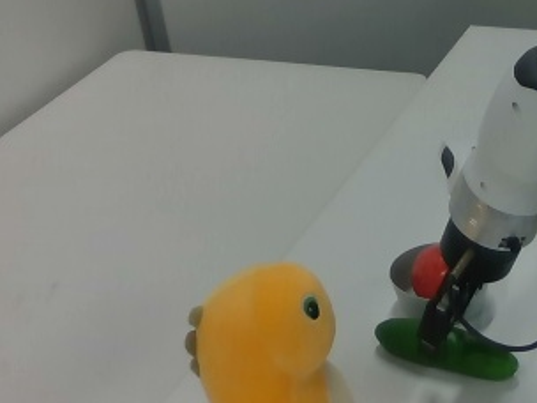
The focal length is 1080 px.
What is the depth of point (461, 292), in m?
1.028
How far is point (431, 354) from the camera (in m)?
1.104
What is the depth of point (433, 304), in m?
1.016
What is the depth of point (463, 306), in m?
1.054
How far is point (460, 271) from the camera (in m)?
1.012
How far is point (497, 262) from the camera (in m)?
0.998
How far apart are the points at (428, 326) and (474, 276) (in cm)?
6.9
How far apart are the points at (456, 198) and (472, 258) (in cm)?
6.1
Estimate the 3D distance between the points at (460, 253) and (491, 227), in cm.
5.8
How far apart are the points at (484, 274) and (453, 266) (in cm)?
3.1
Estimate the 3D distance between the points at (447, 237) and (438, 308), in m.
0.067
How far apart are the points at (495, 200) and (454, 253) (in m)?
0.090
